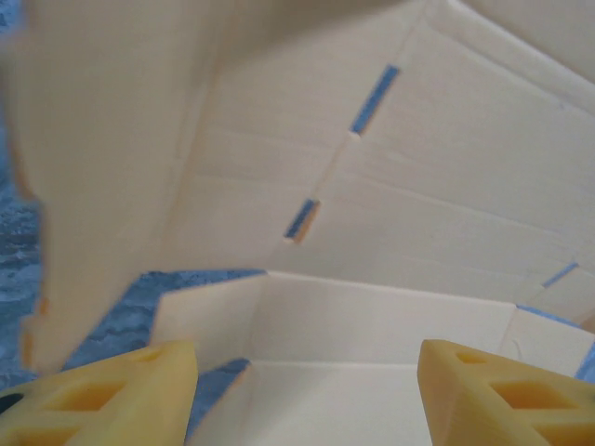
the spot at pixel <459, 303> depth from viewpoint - 17.5 cm
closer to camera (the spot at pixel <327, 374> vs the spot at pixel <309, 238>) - The spot at pixel <309, 238>
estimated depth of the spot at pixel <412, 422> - 18.1 cm
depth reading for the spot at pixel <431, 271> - 15.5 cm
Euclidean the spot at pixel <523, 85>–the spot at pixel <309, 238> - 7.6 cm
